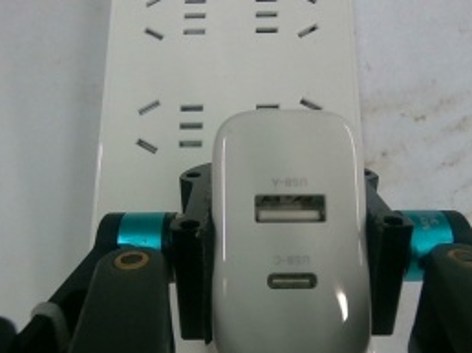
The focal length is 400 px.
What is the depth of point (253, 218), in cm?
8.9
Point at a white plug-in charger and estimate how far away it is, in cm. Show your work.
Pixel: (289, 300)
Endpoints: (216, 242), (363, 242)
Apparent size = 363 - 216 = 147 px
Actual size: about 3.2 cm
Depth = focal length * actual size / apparent size = 400 * 3.2 / 147 = 8.7 cm
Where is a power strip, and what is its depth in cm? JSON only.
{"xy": [213, 59], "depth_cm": 13.6}
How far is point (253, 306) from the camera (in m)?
0.086
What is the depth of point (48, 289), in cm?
15.0
